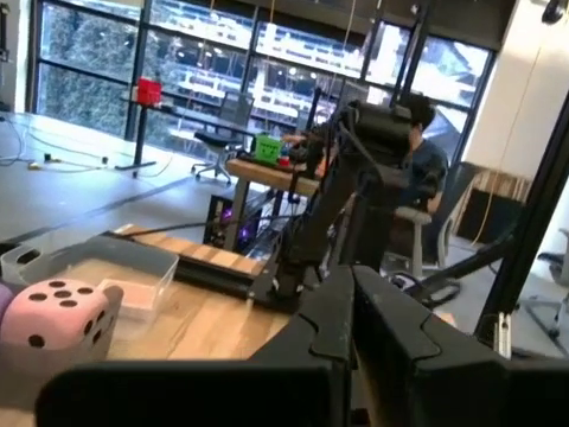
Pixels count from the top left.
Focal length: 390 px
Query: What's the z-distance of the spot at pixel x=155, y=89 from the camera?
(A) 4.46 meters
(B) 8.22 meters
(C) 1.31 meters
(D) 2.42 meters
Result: (A)
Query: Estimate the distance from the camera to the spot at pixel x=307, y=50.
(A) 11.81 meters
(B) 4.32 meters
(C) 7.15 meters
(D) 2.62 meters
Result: (B)
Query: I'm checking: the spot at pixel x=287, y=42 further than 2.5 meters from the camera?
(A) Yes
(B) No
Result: (A)
